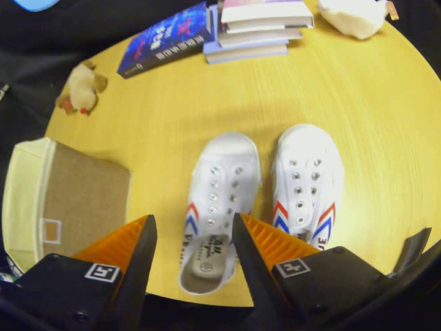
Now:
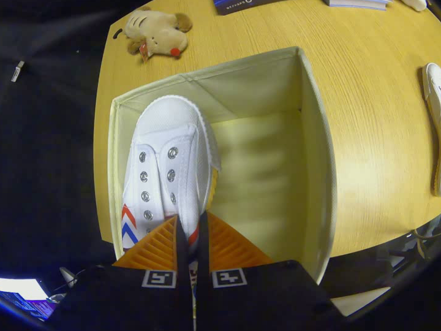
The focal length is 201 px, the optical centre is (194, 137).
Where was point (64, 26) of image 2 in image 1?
[41, 62]
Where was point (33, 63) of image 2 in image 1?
[15, 89]
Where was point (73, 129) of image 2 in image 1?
hidden
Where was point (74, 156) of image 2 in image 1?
hidden
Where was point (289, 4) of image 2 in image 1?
[174, 66]
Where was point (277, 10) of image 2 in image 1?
[162, 74]
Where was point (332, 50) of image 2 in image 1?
[180, 117]
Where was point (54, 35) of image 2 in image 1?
[34, 69]
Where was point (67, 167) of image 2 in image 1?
hidden
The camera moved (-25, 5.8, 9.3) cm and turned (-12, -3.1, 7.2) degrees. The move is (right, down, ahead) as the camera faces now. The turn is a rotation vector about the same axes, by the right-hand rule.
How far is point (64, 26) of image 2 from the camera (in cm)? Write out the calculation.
In image 1: (41, 62)
Lens distortion: too large to triangulate
Depth ≈ 59.4 cm
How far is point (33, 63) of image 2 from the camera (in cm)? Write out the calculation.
In image 1: (15, 89)
Lens distortion: too large to triangulate
Depth ≈ 66.7 cm
